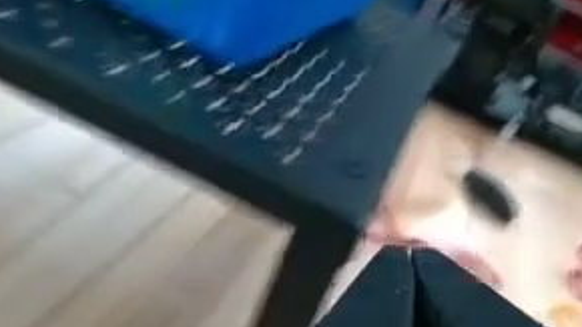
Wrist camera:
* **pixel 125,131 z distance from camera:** 0.15 meters
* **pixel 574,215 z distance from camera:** 0.54 meters
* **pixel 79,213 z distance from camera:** 0.33 meters
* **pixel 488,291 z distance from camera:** 0.08 meters
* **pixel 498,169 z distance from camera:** 0.57 meters
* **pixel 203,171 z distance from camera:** 0.15 meters
